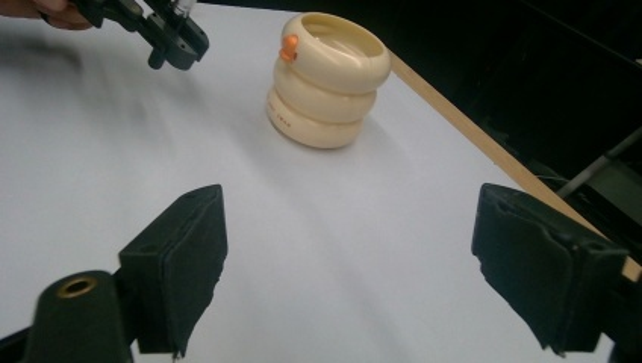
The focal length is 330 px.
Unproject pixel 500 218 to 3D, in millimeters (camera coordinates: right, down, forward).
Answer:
(45, 9, 83)

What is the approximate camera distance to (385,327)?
0.731 ft

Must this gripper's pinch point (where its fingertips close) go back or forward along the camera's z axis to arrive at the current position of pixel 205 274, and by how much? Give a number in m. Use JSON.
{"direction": "back", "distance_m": 0.033}

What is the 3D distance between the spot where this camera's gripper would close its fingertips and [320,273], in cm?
13.7

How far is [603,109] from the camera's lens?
4.319 feet

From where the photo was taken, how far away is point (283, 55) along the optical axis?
0.28m

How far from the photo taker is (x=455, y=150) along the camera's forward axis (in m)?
0.42

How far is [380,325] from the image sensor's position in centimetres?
22.2

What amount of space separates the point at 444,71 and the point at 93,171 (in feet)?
5.09

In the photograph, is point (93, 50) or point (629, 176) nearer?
point (93, 50)

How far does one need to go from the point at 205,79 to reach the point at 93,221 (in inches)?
7.77

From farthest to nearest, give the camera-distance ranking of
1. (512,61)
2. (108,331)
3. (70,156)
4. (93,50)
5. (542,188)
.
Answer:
(512,61)
(542,188)
(93,50)
(70,156)
(108,331)

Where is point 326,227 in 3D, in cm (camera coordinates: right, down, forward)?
(0.5, 3.7, 26.6)

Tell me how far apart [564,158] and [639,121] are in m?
0.28

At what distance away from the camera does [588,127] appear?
1.38 meters

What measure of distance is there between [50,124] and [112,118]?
4.1cm

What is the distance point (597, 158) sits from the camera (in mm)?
1400

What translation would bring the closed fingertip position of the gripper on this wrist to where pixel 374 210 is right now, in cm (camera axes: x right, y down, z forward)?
(4.0, 2.0, 18.5)

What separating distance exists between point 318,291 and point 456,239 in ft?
0.50

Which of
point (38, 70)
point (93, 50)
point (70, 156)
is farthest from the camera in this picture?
point (93, 50)

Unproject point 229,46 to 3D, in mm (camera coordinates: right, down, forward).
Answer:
(-115, -171, 414)

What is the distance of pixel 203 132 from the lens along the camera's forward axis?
0.30m

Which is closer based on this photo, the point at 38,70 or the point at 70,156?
the point at 70,156

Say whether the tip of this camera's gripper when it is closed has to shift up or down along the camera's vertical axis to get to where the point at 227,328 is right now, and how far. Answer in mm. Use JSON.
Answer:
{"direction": "down", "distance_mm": 80}

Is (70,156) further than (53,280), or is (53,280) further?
(70,156)

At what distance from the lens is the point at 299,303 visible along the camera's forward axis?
21.5 cm
